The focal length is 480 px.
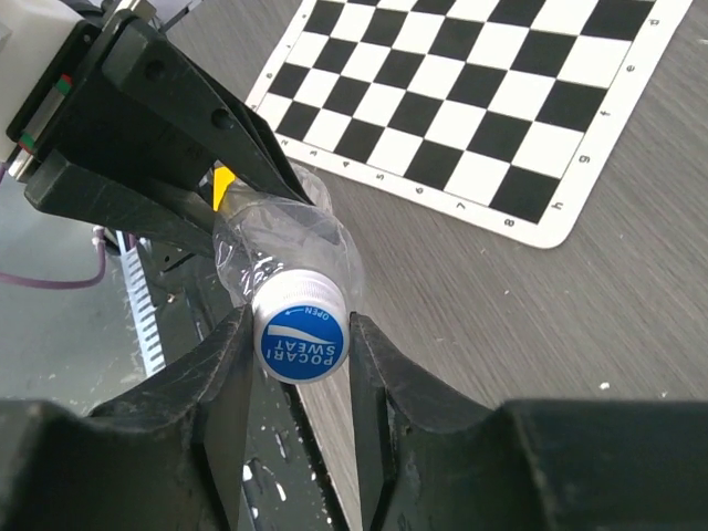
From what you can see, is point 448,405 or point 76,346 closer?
point 448,405

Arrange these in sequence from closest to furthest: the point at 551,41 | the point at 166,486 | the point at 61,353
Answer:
the point at 166,486
the point at 551,41
the point at 61,353

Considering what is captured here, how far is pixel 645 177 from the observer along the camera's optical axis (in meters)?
0.327

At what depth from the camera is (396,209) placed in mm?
389

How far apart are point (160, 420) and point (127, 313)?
45.4 centimetres

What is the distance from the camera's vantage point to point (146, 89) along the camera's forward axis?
156 millimetres

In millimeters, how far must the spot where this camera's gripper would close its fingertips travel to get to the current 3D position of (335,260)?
33

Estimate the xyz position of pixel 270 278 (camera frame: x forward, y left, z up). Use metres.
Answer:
(0.157, 0.028, -0.004)

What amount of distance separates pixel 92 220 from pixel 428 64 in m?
0.331

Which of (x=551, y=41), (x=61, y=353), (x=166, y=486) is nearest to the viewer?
(x=166, y=486)

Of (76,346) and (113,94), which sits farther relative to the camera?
(76,346)

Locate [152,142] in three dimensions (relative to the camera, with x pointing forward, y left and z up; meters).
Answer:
(0.192, 0.084, 0.051)

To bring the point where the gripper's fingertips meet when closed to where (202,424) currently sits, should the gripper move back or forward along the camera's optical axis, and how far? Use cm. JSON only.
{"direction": "back", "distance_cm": 7.3}

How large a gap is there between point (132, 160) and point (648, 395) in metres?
0.305

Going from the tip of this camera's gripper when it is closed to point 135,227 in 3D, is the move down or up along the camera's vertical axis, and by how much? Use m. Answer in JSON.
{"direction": "up", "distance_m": 0.033}

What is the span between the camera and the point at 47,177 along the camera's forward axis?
154 millimetres

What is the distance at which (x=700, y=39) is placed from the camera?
34.1 cm

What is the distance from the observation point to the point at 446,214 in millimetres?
370

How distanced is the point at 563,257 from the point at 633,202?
2.15 inches

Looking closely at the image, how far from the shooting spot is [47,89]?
15.5cm

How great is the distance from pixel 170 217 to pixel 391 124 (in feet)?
0.874

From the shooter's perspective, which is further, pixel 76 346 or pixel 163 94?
pixel 76 346

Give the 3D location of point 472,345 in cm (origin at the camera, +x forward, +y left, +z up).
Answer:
(33.6, -8.1, -5.5)

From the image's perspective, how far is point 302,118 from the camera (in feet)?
1.491

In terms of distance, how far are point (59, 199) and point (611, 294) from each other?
1.015 feet

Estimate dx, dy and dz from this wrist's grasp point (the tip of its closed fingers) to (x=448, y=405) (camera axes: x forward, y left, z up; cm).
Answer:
(-7.1, -3.2, -0.5)

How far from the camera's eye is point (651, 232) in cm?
31.7
